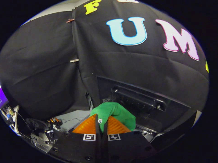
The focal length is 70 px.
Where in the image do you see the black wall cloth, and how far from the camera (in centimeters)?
(46, 67), 59.7 centimeters

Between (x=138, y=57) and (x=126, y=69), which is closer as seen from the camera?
(x=138, y=57)

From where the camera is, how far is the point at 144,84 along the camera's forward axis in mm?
559

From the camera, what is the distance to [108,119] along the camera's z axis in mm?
109

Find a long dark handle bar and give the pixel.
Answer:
(139, 98)

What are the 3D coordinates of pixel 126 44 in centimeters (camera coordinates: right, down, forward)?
(14.3, -32.5, 48.7)

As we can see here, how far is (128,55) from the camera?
53.2 centimetres

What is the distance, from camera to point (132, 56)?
1.699ft

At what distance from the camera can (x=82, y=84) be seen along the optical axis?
3.378 ft

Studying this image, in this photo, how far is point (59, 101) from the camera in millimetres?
868

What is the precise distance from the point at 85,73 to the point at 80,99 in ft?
1.758

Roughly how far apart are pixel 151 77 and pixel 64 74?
922 millimetres

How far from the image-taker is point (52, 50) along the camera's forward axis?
57.7cm

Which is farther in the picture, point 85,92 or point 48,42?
point 85,92

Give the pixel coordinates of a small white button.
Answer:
[99,120]

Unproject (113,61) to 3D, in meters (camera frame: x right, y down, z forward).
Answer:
(0.041, -0.200, 0.633)

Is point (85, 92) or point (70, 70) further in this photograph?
point (85, 92)

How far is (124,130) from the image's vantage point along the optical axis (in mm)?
78

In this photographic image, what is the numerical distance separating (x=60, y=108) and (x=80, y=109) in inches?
14.62

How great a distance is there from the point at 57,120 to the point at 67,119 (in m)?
0.169
